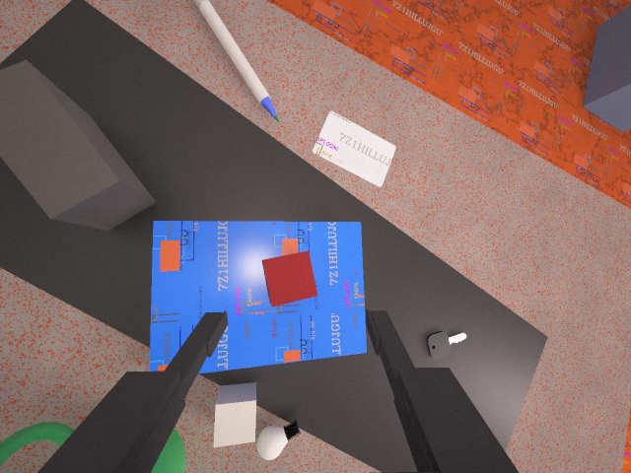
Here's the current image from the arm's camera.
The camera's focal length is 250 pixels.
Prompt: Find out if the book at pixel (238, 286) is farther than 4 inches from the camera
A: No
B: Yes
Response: B

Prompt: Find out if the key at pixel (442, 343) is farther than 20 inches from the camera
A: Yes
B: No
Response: B

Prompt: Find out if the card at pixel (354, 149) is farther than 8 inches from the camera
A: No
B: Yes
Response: B

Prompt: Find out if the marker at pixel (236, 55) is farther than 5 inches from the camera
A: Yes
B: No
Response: A

